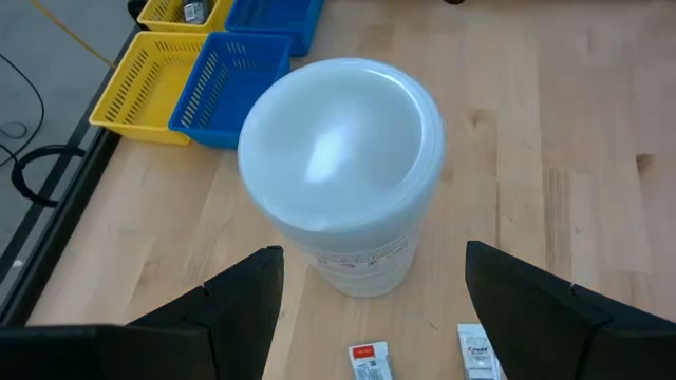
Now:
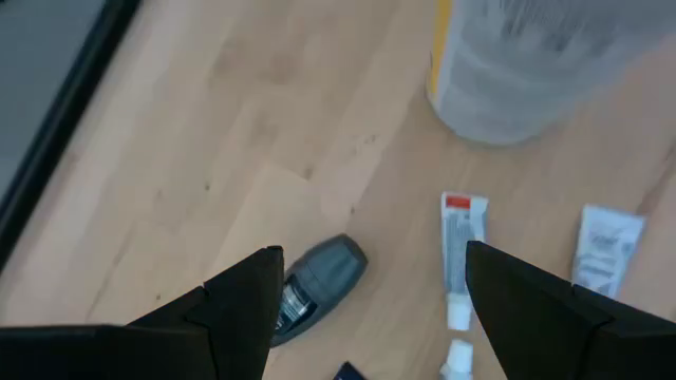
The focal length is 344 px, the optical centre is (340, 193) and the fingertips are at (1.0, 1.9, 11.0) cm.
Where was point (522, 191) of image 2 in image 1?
[409, 326]
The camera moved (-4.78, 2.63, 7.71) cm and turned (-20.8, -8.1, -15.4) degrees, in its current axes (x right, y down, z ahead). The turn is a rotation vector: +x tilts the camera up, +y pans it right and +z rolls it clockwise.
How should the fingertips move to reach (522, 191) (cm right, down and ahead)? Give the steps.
Match in image 1: (409, 326)
Lens distortion: small
Corrected for the turn = (409, 326) rotated by (20.8, 8.1, 15.4) degrees = (433, 217)
Shift in x = 433 - 522 = -89 px
Pixels from centre = 433 - 340 = 93 px
Depth = (focal length × move right - pixels from centre × move ahead) / shift = (344 × (-4.78) - 93 × 7.71) / (-89) = (-1644.32 - 717.03) / (-89) = -2361.35 / (-89) = 26.5 cm
Right of the camera = (x - centre x) × depth / focal length = (522 - 340) × 26.5 / 344 = 14.0 cm
Down from the camera = (y - centre y) × depth / focal length = (191 - 193) × 26.5 / 344 = -0.2 cm
Offset = (right, down, depth) - fingertips = (14.0, -0.2, 26.5) - (1.0, 1.9, 11.0) = (13.0, -2.1, 15.5) cm
Between the fingers? no
